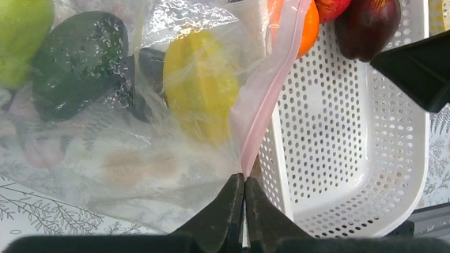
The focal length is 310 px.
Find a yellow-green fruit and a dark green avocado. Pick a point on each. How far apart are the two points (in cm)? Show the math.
Yellow-green fruit: pixel (27, 8), depth ≈ 23.2 cm
Dark green avocado: pixel (77, 59), depth ≈ 25.5 cm
Gap across the image ≈ 4.2 cm
Depth gap = 25.5 - 23.2 = 2.3 cm
Straight-line distance = √(gap across the image² + depth gap²) = √(4.2² + 2.3²) = 4.8 cm
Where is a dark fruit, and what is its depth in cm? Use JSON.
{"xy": [369, 22], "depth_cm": 35.8}
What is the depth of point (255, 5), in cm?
26.7
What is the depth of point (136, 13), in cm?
29.4
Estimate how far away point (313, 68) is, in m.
0.41
